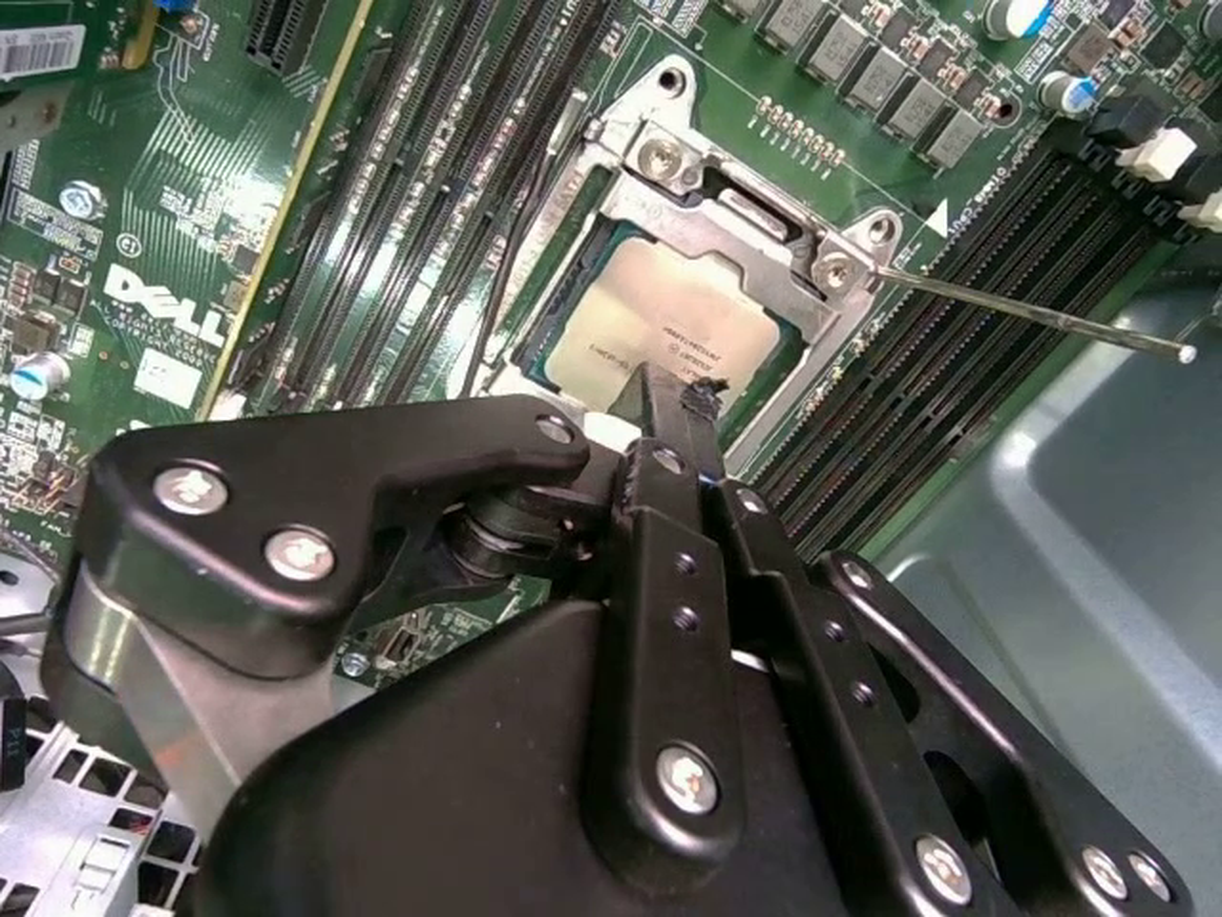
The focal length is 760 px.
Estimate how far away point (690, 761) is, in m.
0.064
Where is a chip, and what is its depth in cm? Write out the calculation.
Position in the image: (659, 306)
Edge pixels: (588, 286), (740, 392)
Apparent size = √((740 - 588)² + (392 - 286)²) = 185 px
True size ≈ 4.3 cm
Depth = focal length × true size / apparent size = 760 × 4.3 / 185 = 17.7 cm
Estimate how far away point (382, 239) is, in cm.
16.1
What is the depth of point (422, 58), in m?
0.143
